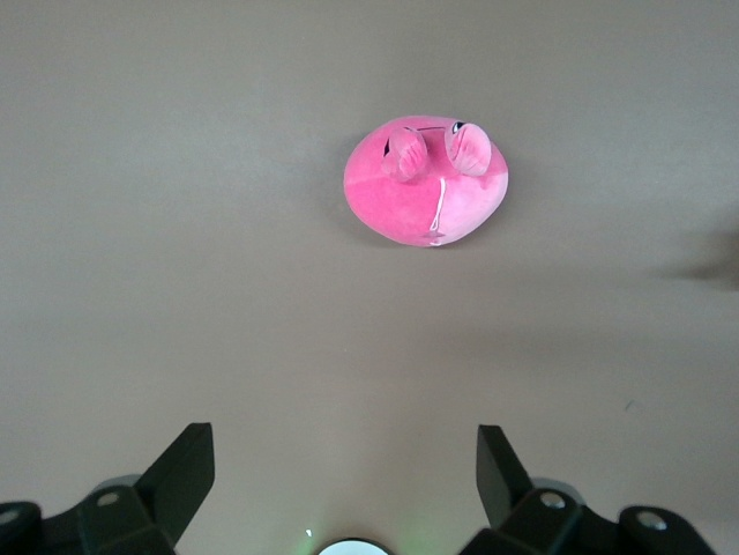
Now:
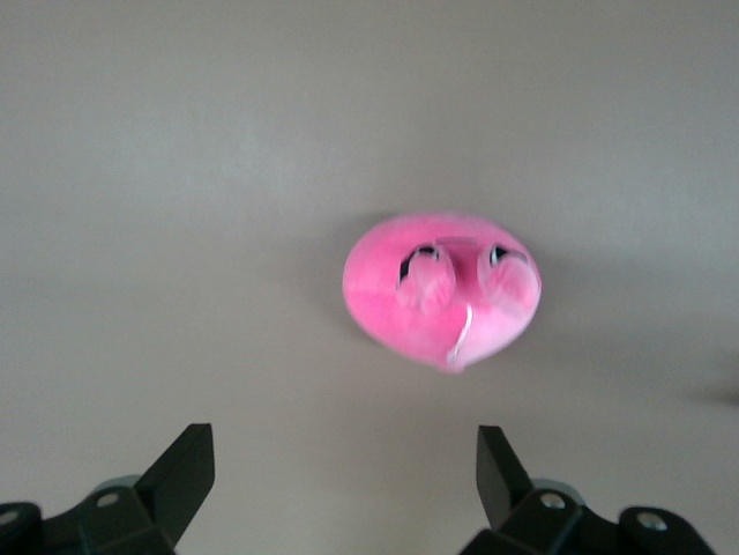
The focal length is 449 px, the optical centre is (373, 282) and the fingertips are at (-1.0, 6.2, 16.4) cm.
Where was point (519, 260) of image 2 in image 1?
[474, 125]
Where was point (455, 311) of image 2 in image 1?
[431, 184]
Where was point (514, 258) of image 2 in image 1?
[470, 124]
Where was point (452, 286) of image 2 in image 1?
[423, 151]
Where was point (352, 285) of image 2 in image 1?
[350, 180]
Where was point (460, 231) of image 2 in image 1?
[432, 122]
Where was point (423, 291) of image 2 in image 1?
[400, 156]
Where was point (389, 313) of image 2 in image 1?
[380, 195]
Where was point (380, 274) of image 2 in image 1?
[370, 163]
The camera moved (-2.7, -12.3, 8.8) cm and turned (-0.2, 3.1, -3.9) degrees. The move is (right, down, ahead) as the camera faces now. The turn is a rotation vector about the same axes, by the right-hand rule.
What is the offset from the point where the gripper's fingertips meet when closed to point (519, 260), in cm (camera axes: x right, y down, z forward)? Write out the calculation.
Same point in image 1: (474, 125)
Lens distortion: small
Corrected for the turn = (474, 125) rotated by (0.2, -3.1, 3.9) degrees = (459, 131)
Disparity in y = 131 - 260 = -129 px
Pixels from centre = 131 - 282 = -151 px
Depth = (focal length * move down - pixels from centre * move ahead) / disparity = (449 * (-12.3) - (-151) * 8.8) / (-129) = (-5522.7 - (-1328.8)) / (-129) = -4193.9 / (-129) = 32.5 cm
Right of the camera = (x - centre x) * depth / focal length = (519 - 373) * 32.5 / 449 = 10.6 cm
Down from the camera = (y - centre y) * depth / focal length = (260 - 282) * 32.5 / 449 = -1.6 cm
From the fingertips = (right, down, depth) - fingertips = (10.6, -1.6, 32.5) - (-1.0, 6.2, 16.4) = (11.6, -7.8, 16.1) cm
Between the fingers? no
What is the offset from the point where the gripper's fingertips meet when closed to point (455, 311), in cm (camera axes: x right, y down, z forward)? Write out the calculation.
Same point in image 1: (431, 184)
Lens distortion: small
Corrected for the turn = (431, 184) rotated by (0.2, -3.1, 3.9) degrees = (413, 186)
Disparity in y = 186 - 311 = -125 px
Pixels from centre = 186 - 282 = -96 px
Depth = (focal length * move down - pixels from centre * move ahead) / disparity = (449 * (-12.3) - (-96) * 8.8) / (-125) = (-5522.7 - (-844.8)) / (-125) = -4677.9 / (-125) = 37.4 cm
Right of the camera = (x - centre x) * depth / focal length = (455 - 373) * 37.4 / 449 = 6.8 cm
Down from the camera = (y - centre y) * depth / focal length = (311 - 282) * 37.4 / 449 = 2.4 cm
From the fingertips = (right, down, depth) - fingertips = (6.8, 2.4, 37.4) - (-1.0, 6.2, 16.4) = (7.8, -3.8, 21.0) cm
Between the fingers? no
